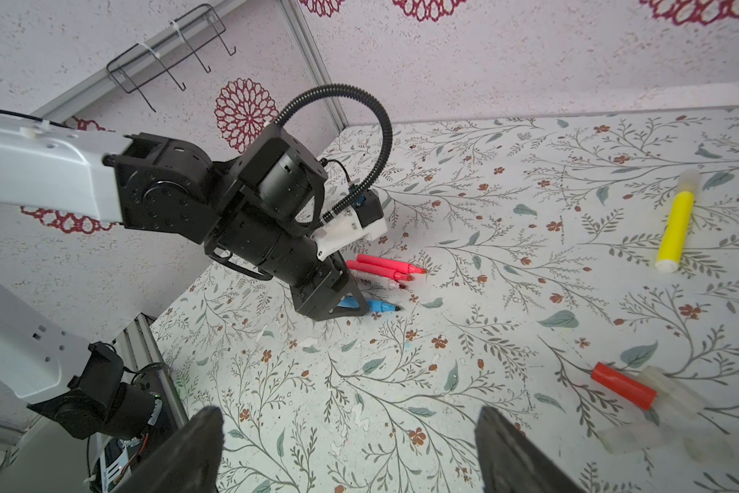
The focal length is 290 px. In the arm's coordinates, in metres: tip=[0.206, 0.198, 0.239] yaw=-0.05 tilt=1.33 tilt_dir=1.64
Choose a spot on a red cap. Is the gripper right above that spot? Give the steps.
Red cap: pixel (623, 385)
Going straight down, the gripper lands: below the picture
Offset right in the picture: about 0.145 m
Offset up in the picture: about 0.071 m
Picture right, in the arm's axes = (cos(yaw), sin(yaw)) = (cos(-0.05), sin(-0.05)) = (0.999, -0.050)
Picture up, in the arm's axes = (-sin(yaw), cos(yaw)) = (0.050, 0.999)
Move = offset right * picture right + offset up * picture up = 0.145 * (0.999, -0.050) + 0.071 * (0.050, 0.999) = (0.148, 0.064) m
Target = tip + move = (0.206, 0.198) + (0.148, 0.064) = (0.354, 0.262) m
Distance to move = sqrt(0.148^2 + 0.064^2) = 0.161 m
Lined up (within 0.02 m)? 0.161 >= 0.02, so no
